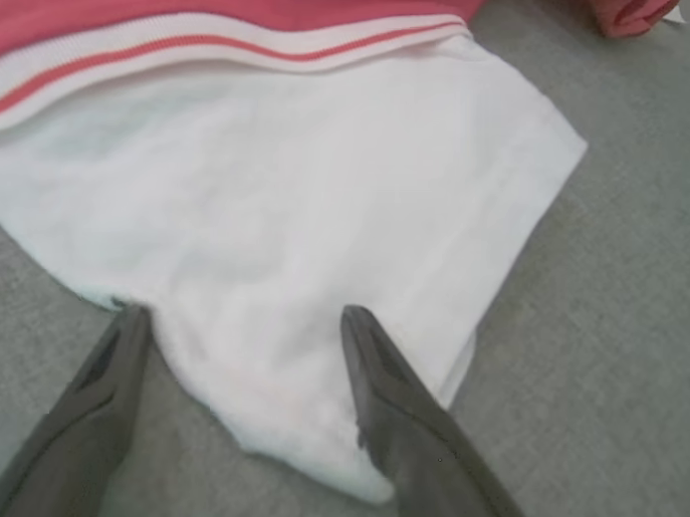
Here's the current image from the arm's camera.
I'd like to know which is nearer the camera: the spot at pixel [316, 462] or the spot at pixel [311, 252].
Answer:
The closer one is the spot at pixel [316, 462].
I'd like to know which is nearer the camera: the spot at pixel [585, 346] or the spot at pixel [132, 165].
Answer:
The closer one is the spot at pixel [132, 165].
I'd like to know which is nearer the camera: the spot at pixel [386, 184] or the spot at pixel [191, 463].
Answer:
The closer one is the spot at pixel [191, 463].
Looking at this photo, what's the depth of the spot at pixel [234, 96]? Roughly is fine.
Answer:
13 centimeters or so.
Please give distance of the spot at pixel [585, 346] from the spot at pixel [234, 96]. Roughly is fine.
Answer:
I'd say 11 centimeters.
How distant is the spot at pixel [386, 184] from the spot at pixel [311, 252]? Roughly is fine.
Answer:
About 3 centimeters, straight-line.
